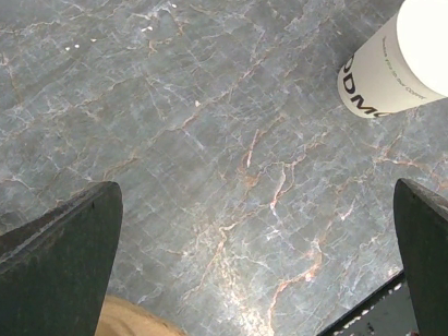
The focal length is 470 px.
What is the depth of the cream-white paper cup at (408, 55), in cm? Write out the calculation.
Real size ~ 7.6 cm
Opposite edges: (397, 11), (420, 104)
Apparent size = sqrt((420 - 397)**2 + (104 - 11)**2) = 96 px
Distance from the camera = focal length * real size / apparent size = 470 * 7.6 / 96 = 37.2 cm
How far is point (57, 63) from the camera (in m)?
0.357
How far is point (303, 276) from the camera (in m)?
0.389
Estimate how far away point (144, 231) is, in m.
0.350
